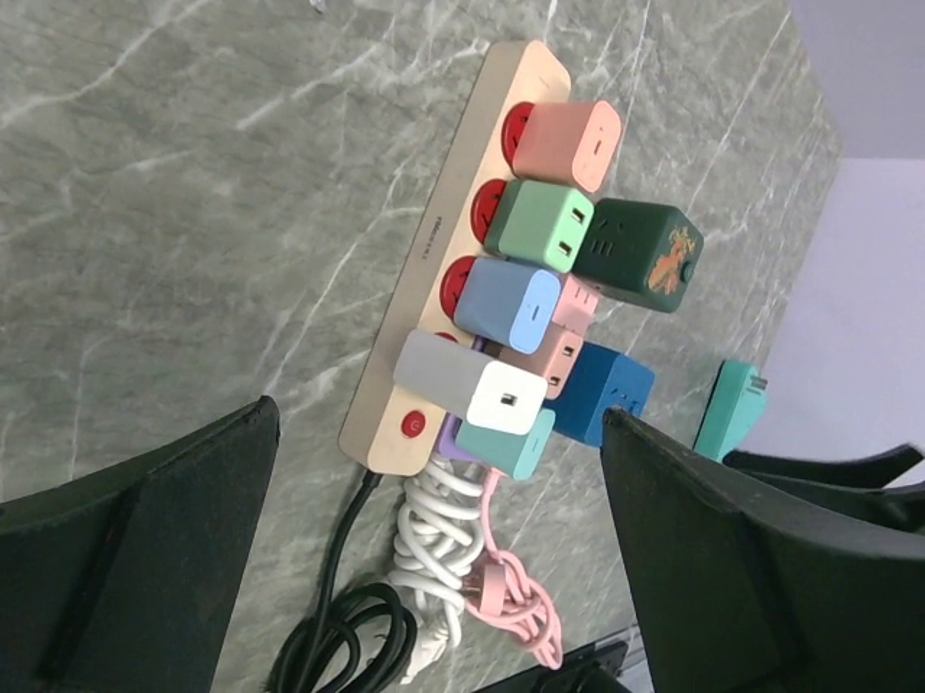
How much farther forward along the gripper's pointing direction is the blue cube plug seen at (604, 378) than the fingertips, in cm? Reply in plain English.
To be level with the blue cube plug seen at (604, 378), the gripper must still advance 11.9 cm.

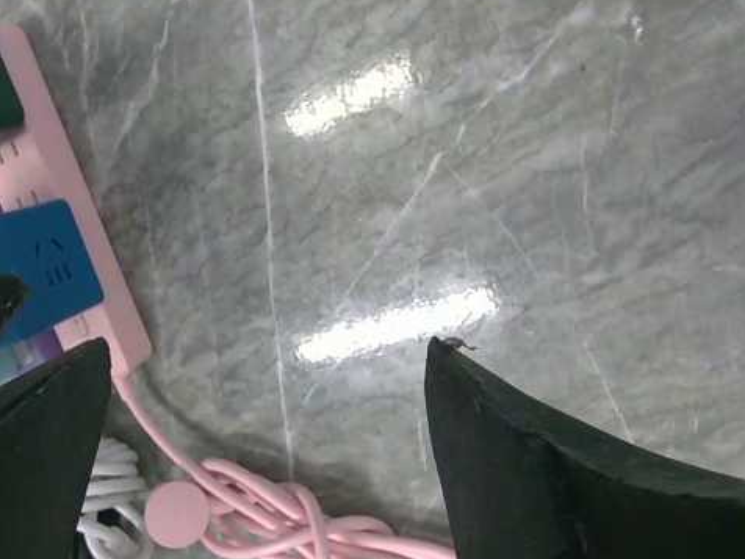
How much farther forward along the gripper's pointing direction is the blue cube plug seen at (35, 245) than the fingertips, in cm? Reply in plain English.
To be level with the blue cube plug seen at (35, 245), the gripper must still advance 12.2 cm.

